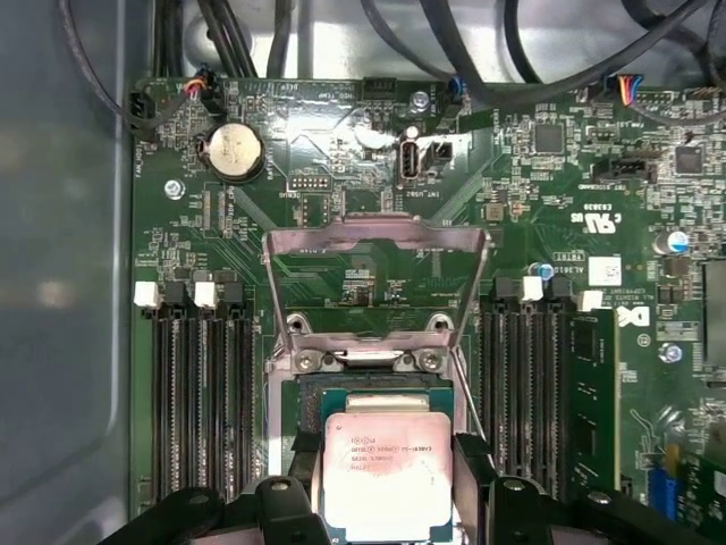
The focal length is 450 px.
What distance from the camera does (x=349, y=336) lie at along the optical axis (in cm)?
17.2

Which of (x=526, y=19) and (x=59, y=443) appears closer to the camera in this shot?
(x=59, y=443)

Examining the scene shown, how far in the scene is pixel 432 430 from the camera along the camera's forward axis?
0.496 ft

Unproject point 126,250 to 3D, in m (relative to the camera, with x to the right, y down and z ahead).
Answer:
(-0.089, -0.011, 0.170)

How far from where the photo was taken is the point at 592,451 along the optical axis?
0.508 feet

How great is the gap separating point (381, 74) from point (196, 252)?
10.6 cm

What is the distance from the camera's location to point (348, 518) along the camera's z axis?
150mm

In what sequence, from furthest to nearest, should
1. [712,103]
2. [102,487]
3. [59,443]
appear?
[712,103] → [102,487] → [59,443]

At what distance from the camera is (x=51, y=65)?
12.8 cm

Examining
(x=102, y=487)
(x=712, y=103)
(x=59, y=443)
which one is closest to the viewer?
(x=59, y=443)

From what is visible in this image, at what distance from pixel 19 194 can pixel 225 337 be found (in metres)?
0.079

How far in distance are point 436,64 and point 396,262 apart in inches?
3.47

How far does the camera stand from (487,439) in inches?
6.88

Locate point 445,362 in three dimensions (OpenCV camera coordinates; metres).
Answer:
(0.032, 0.032, 0.170)

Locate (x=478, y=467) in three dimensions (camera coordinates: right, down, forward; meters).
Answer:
(0.033, 0.053, 0.125)

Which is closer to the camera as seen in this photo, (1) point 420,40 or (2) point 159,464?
(2) point 159,464

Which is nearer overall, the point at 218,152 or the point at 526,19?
the point at 218,152

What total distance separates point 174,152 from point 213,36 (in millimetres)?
54

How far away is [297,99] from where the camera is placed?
0.576 feet

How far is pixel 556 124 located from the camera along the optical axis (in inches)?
7.04

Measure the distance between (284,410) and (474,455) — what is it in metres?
0.074

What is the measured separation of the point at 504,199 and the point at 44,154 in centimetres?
15.4

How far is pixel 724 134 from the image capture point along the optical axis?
18.2cm
